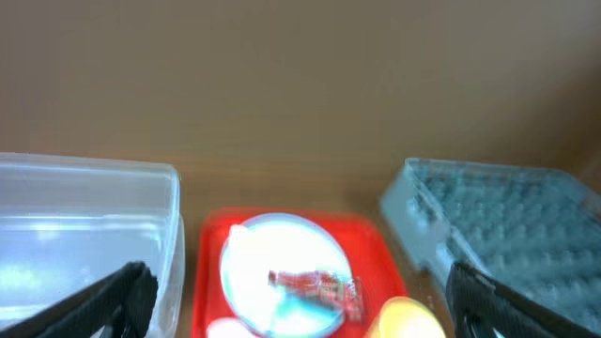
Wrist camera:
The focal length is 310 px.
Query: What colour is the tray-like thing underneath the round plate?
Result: Red
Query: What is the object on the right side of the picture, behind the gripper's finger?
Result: It is a grey rack or basket with a grid-like pattern.
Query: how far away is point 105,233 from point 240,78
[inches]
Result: 11.7 inches
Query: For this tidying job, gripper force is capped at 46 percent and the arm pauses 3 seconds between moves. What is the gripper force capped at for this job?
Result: The gripper force is capped at 46 percent.
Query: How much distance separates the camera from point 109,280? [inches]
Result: 3.0 inches
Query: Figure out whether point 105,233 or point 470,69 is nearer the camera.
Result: Point 105,233
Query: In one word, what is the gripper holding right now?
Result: Nothing
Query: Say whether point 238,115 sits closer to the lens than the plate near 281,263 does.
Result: No
